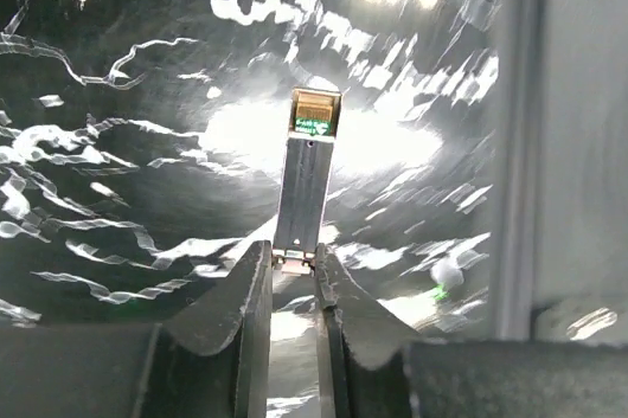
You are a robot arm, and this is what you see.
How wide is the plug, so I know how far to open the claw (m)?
0.013m
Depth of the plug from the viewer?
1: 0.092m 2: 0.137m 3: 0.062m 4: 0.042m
2
